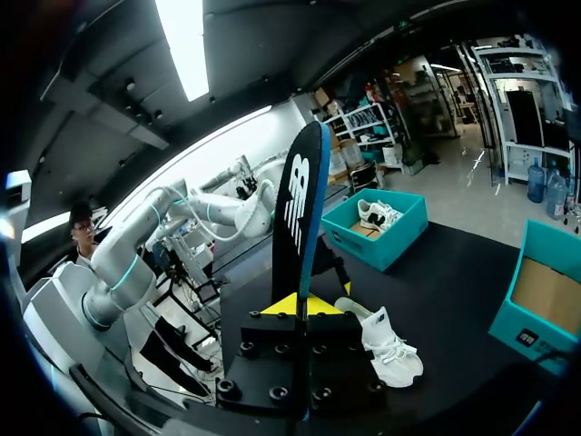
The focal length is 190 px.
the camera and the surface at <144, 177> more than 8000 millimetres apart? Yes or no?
No.
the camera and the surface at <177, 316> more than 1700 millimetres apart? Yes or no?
Yes.
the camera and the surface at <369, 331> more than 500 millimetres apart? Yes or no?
No.
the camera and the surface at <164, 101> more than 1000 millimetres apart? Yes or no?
Yes.
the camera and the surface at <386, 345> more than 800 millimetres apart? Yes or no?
No.
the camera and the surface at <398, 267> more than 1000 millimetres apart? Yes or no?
No.
